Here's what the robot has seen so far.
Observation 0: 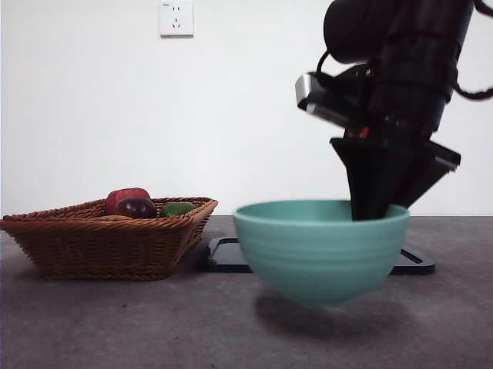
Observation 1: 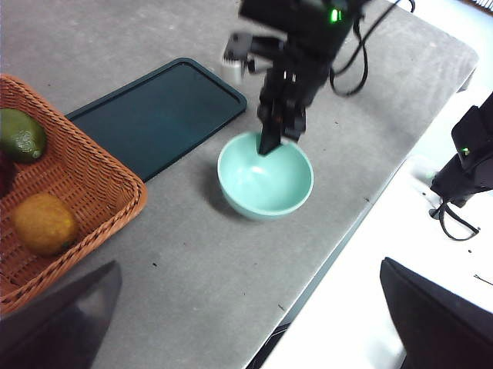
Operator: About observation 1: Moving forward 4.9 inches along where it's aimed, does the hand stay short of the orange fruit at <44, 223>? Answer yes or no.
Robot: yes
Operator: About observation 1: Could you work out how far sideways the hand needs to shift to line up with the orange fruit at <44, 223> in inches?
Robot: Close to 9 inches left.
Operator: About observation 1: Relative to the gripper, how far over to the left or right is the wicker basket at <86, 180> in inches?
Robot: I'd say 8 inches left.
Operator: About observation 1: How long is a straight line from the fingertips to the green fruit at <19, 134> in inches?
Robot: Distance is 16 inches.
